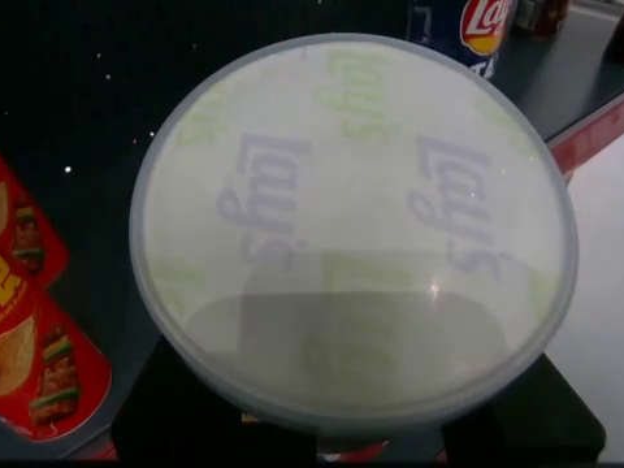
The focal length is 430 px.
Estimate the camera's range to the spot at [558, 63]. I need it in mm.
The camera is 563 millimetres from the spot at [558, 63].

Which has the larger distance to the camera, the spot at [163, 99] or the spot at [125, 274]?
The spot at [163, 99] sits farther back.

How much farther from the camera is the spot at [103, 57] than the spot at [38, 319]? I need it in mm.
Something like 209 millimetres.

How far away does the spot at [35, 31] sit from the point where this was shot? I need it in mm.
It's about 380 millimetres away.

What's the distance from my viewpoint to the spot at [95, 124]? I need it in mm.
It's roughly 444 millimetres from the lens.

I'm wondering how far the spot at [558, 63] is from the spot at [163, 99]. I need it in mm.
approx 497 millimetres

